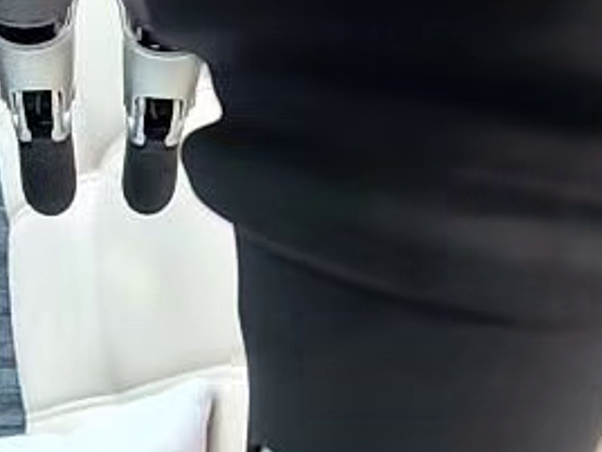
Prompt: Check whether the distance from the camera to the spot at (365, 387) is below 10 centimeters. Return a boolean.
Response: true

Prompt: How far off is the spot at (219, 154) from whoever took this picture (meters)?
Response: 0.067 meters

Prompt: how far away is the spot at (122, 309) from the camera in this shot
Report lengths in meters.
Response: 0.623 meters

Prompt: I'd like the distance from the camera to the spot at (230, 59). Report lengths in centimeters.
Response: 6.5 centimeters

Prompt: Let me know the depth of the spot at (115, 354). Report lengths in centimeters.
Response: 62.6 centimeters

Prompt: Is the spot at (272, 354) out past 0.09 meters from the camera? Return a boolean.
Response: false

